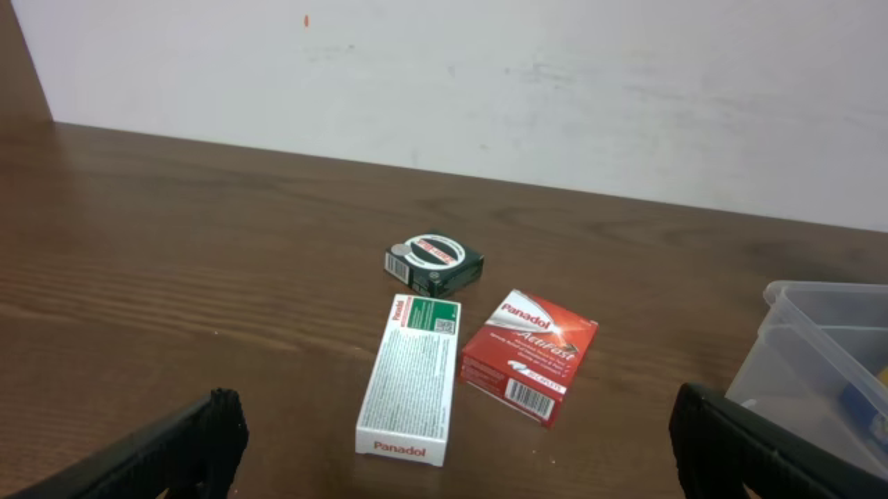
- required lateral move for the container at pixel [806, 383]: Right
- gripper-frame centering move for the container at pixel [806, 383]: Right 20 cm and down 10 cm
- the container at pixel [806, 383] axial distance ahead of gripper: 12 cm
